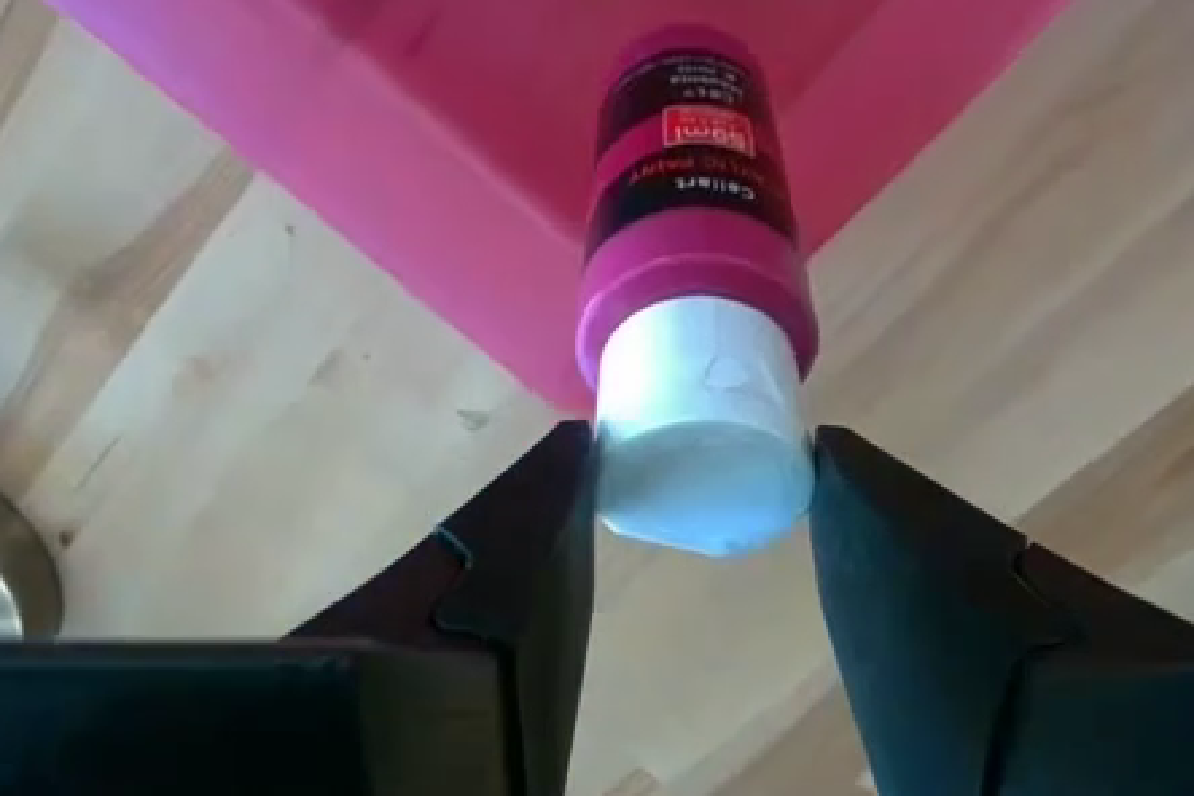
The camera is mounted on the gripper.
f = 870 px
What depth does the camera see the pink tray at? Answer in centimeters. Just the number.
21
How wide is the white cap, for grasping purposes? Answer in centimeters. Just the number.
2
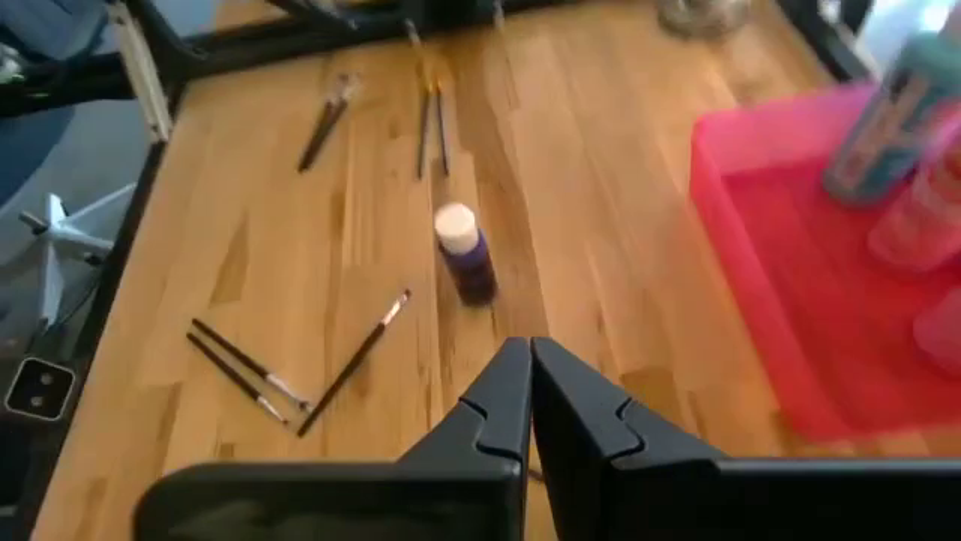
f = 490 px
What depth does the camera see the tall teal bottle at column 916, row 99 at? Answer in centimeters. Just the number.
31
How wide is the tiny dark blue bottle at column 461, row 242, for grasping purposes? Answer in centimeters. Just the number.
3
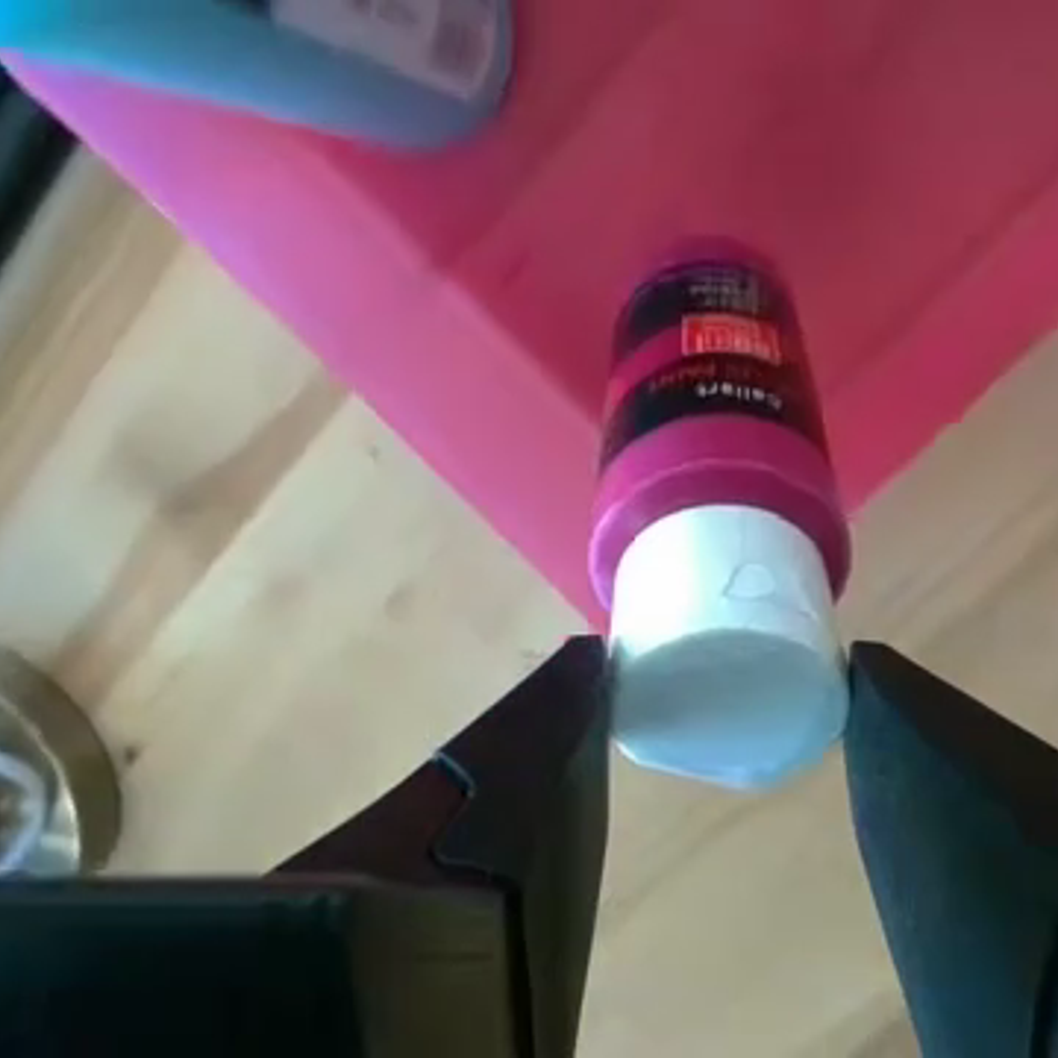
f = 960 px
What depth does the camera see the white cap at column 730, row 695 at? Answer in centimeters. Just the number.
10
